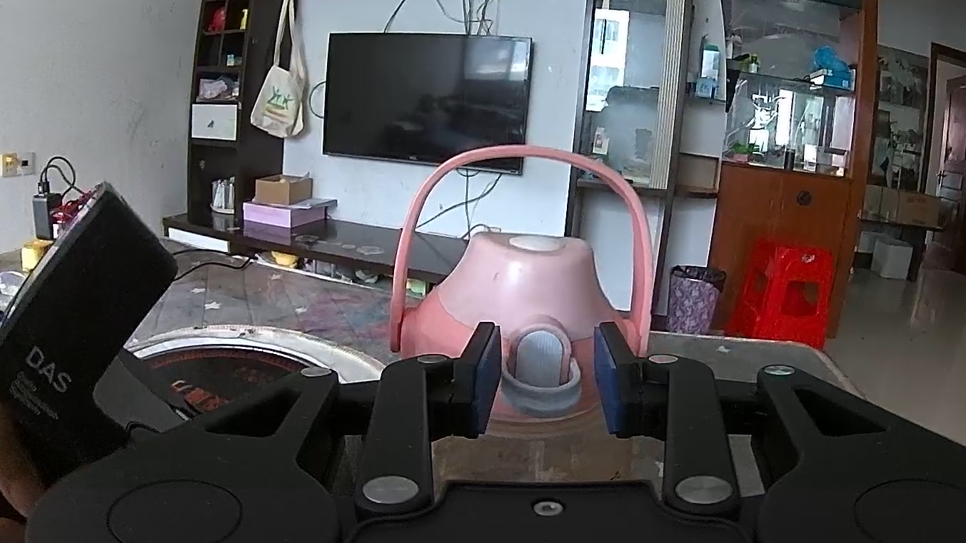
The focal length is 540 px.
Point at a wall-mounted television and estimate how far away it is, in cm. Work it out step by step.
Location: (427, 99)
Edge pixels: (425, 165), (431, 34)
Size in the image = sqrt((431 - 425)^2 + (165 - 34)^2) = 131 px
True size: about 64.7 cm
Depth = focal length * true size / size in the image = 540 * 64.7 / 131 = 266.7 cm
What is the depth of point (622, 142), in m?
2.130
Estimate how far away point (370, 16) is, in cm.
253.7
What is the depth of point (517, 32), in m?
2.457
